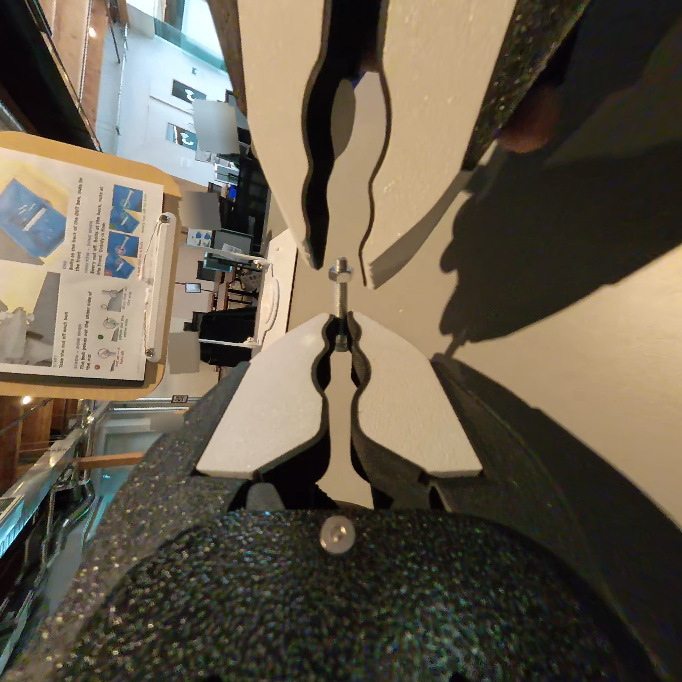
The real-world distance between the wooden board near 165,186 and the hex nut near 340,274 is approximately 17.2 in.
Relative to the camera, the point at 7,434 sits at a depth of 161.8 in.
From the camera's viewpoint, the closer of the wooden board near 165,186 and the hex nut near 340,274 is the hex nut.
From where the picture was taken, the pale table near 535,350 is about 4.9 in away.
Checking the point at 666,31 against the point at 9,469, the one with less depth is the point at 666,31.
